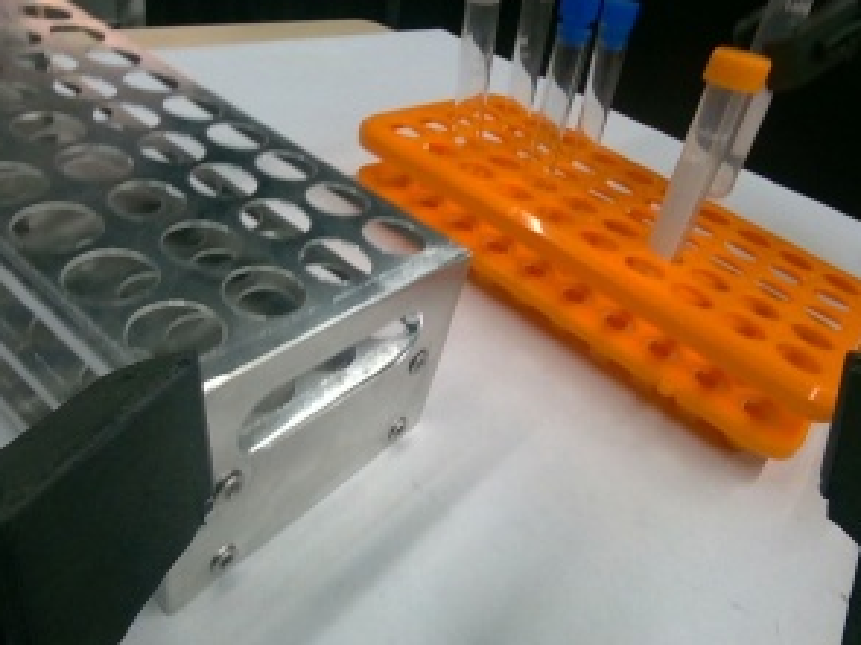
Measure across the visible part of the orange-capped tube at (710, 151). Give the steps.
Physical size ~ 8.2 cm
Endpoints: (675, 258), (744, 50)
Size in the image = sqrt((744 - 675)**2 + (258 - 50)**2) = 219 px
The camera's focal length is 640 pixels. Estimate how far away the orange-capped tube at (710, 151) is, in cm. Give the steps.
Distance from the camera = focal length * physical size / size in the image = 640 * 8.2 / 219 = 24.0 cm
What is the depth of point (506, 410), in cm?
24.7
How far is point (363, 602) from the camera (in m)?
0.173
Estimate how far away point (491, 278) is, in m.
0.289
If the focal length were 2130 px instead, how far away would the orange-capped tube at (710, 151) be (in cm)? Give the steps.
Distance from the camera = focal length * physical size / size in the image = 2130 * 8.2 / 219 = 79.8 cm
